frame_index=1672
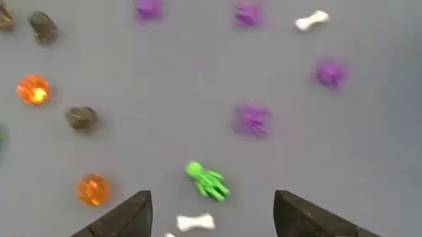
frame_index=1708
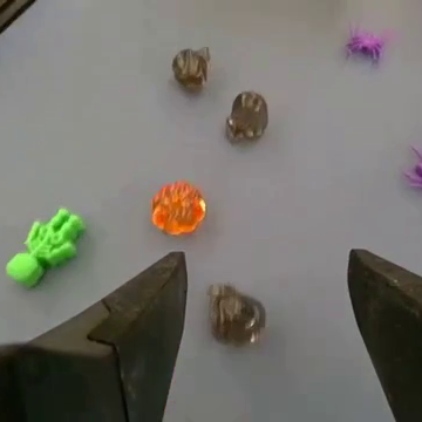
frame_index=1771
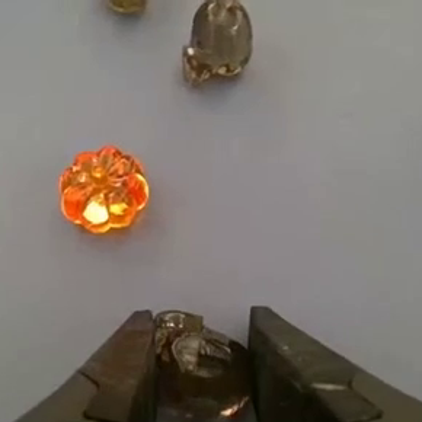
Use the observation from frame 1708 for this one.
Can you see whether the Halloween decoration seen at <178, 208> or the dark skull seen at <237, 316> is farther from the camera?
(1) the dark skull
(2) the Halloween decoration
2

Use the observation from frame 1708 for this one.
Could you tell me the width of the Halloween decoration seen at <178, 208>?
0.023 m

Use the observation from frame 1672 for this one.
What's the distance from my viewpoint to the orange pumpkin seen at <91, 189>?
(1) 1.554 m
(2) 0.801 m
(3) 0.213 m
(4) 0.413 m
3

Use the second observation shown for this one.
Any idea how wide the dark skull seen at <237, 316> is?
0.021 m

